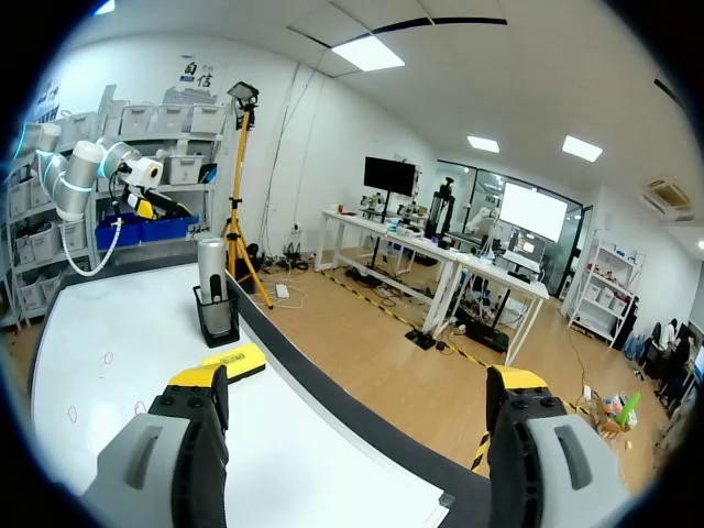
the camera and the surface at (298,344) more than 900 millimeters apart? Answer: Yes
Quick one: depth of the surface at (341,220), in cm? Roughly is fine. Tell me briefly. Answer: The estimated depth of the surface at (341,220) from the camera is 249 centimeters.
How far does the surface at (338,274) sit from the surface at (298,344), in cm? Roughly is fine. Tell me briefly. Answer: As the crow flies, the surface at (298,344) to the surface at (338,274) is 141 centimeters.
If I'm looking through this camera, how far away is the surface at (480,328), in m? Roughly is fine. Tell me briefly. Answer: From the viewpoint of this photo, the surface at (480,328) is 2.06 meters away.
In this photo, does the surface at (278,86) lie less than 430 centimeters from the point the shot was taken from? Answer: Yes
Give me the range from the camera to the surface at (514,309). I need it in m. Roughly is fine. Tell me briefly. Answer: The surface at (514,309) has a depth from the camera of 2.27 meters.
